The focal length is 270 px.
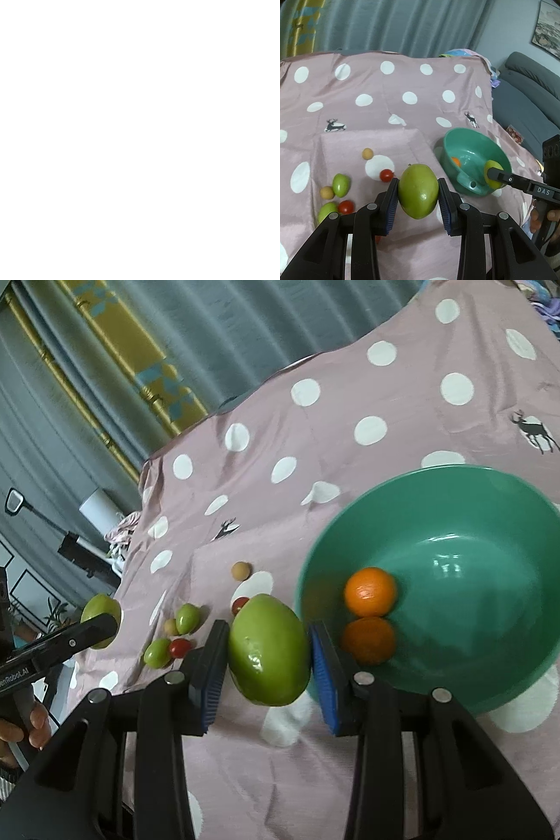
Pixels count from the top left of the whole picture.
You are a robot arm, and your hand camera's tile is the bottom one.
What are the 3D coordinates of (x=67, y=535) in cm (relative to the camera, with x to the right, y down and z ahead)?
(-119.9, -14.2, 113.0)

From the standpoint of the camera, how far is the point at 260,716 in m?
0.21

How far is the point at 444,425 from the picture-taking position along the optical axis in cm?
34.6

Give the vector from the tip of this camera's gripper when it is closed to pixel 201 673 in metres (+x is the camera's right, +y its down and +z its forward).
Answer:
(-0.023, 0.001, -0.050)

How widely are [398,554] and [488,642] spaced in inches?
4.93

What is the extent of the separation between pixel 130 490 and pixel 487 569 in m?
1.48

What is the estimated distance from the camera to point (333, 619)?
0.699ft

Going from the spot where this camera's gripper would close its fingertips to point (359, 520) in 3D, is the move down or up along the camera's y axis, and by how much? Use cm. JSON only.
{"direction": "up", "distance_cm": 7.3}

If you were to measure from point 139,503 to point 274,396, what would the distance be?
1053 mm

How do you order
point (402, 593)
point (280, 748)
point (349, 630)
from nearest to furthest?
point (280, 748) < point (349, 630) < point (402, 593)

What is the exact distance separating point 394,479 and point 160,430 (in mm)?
1140

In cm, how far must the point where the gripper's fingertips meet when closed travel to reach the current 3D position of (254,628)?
3.0

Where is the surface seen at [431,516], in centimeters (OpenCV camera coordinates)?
(14.5, -4.1, 22.1)

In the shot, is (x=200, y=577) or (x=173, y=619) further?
(x=200, y=577)

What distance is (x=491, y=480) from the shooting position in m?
0.16

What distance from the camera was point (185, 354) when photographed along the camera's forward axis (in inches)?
29.16

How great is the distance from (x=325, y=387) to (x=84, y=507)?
1202mm

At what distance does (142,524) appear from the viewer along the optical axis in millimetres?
712

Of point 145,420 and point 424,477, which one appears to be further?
point 145,420

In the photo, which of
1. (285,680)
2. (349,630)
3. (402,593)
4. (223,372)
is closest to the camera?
(285,680)

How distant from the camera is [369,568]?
0.21 meters

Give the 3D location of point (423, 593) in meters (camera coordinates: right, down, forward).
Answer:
(0.128, 0.030, 0.210)

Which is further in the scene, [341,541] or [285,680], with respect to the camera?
[341,541]

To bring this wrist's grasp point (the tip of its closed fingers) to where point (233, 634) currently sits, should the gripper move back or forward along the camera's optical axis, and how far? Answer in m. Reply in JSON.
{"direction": "back", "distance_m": 0.023}

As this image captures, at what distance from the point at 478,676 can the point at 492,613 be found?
54 millimetres

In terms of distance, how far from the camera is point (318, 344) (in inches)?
28.85

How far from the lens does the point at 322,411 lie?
0.50 m
